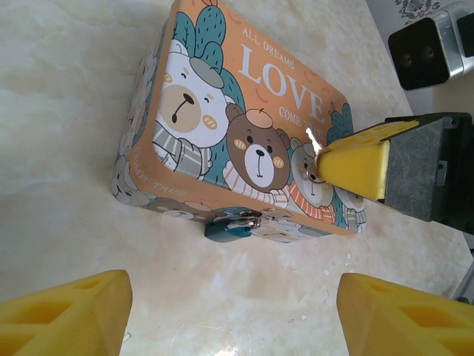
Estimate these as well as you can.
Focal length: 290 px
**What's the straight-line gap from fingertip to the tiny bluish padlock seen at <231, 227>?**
10.3 centimetres

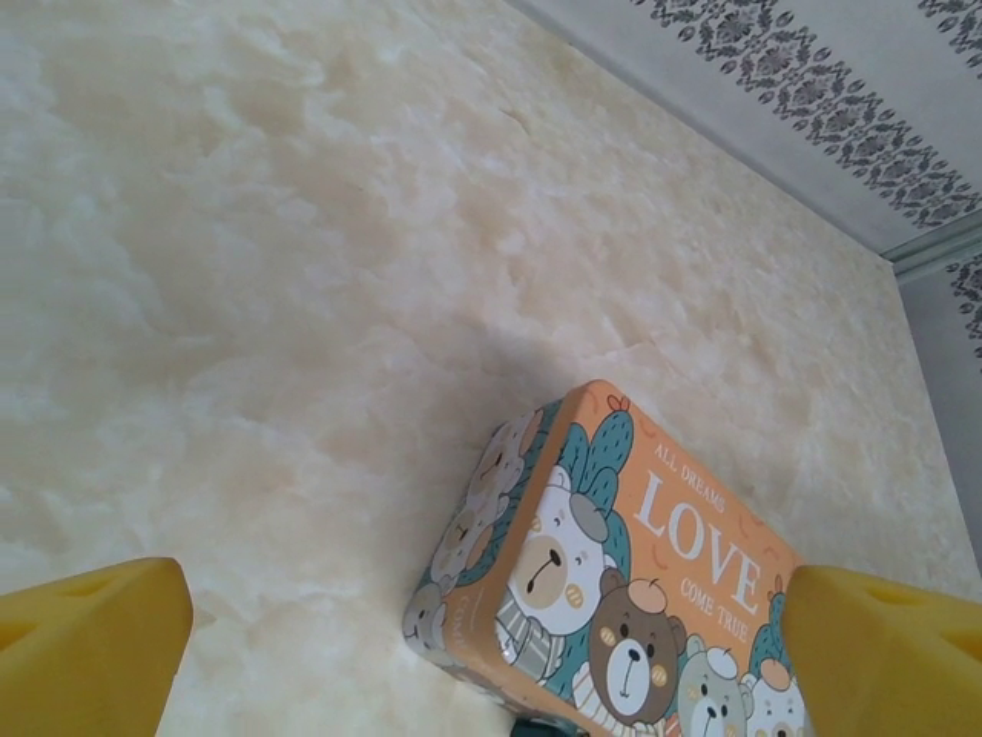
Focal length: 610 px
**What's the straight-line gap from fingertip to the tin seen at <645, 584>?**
17.5 centimetres

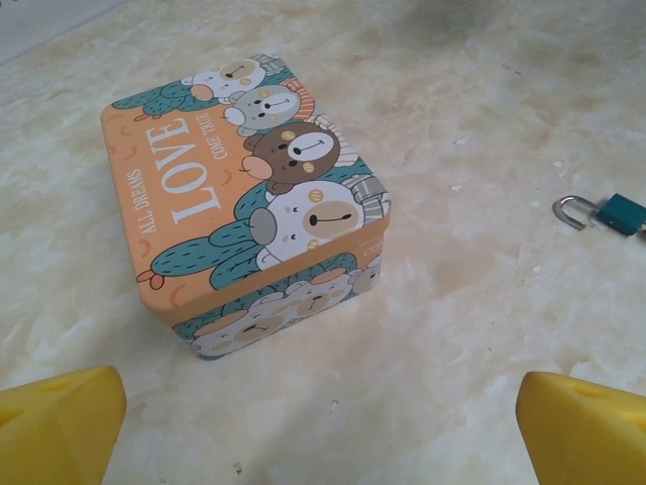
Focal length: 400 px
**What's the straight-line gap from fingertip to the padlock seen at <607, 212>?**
25.8 centimetres

